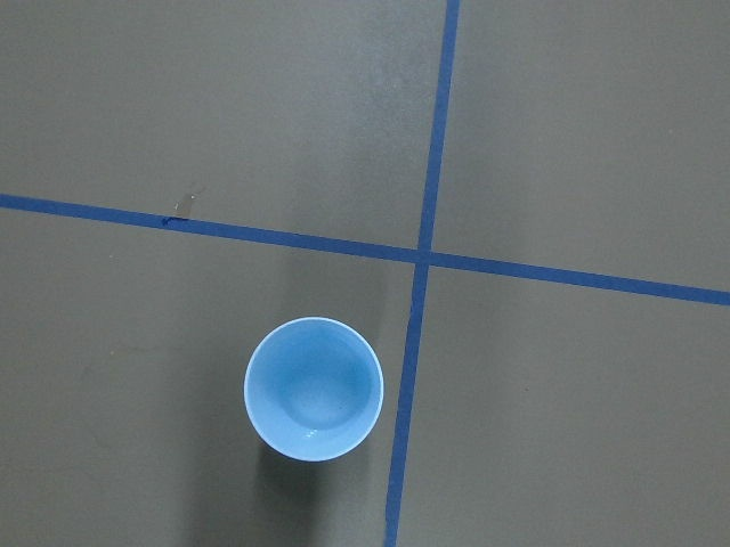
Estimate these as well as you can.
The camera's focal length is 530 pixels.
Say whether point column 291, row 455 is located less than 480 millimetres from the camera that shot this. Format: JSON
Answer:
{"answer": true}
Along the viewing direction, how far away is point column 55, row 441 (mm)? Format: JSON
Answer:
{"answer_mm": 364}
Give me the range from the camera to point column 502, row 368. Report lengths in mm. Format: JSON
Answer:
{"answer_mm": 376}
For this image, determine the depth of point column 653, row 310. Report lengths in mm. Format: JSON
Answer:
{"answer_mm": 384}
